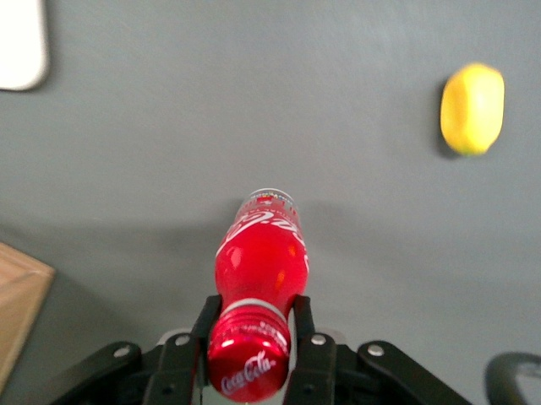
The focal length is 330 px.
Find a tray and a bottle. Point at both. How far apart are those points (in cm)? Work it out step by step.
Tray: at (19, 42), depth ≈ 33.3 cm
Bottle: at (260, 261), depth ≈ 14.9 cm
Gap across the image ≈ 32.1 cm
Depth gap = 33.3 - 14.9 = 18.4 cm
Straight-line distance = √(gap across the image² + depth gap²) = √(32.1² + 18.4²) = 37.0 cm
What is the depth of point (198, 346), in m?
0.11
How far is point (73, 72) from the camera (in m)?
0.34
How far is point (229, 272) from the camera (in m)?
0.15
